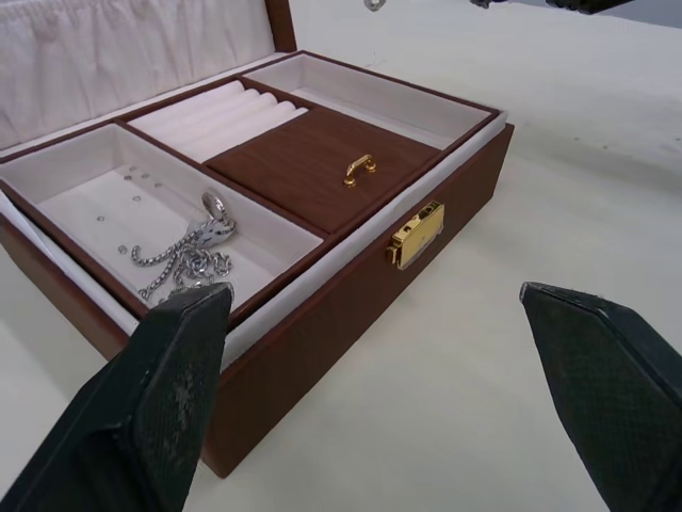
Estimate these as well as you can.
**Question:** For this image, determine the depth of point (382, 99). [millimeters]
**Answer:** 287 millimeters

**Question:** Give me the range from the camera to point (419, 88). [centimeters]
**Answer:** 27 centimeters

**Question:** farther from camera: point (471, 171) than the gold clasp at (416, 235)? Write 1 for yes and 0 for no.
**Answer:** 1

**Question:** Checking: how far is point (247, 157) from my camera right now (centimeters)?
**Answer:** 21 centimeters

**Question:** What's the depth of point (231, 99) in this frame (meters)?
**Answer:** 0.26 meters

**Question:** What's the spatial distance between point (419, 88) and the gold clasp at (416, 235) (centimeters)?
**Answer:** 13 centimeters

